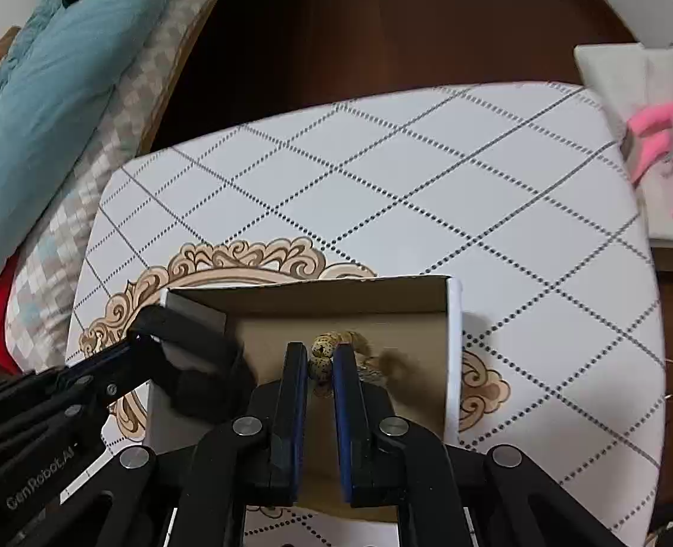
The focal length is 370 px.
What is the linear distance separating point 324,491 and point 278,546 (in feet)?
0.23

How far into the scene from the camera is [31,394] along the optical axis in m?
0.13

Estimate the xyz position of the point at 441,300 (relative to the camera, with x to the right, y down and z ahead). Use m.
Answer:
(0.059, 0.015, 0.201)

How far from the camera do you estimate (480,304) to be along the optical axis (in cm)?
22.5

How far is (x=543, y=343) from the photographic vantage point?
8.01 inches

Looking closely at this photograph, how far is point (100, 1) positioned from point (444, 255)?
2.283ft

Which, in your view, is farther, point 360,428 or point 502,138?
point 502,138

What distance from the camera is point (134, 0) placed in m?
0.44

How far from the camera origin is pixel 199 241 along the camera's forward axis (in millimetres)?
318

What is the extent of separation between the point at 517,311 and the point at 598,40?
3.571ft

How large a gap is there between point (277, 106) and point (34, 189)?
757 mm

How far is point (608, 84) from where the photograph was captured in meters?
0.47

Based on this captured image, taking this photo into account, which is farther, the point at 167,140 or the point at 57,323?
the point at 167,140

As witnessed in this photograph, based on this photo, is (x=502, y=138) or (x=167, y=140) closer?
(x=502, y=138)

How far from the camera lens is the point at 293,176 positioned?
0.997 feet

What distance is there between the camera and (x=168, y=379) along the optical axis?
184mm

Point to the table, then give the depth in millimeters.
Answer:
[441, 165], 263 millimeters

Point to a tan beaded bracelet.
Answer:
(324, 353)

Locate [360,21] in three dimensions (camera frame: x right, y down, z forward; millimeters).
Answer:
(89, -825, 1000)

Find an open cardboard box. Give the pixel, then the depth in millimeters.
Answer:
[453,339], 158 millimeters
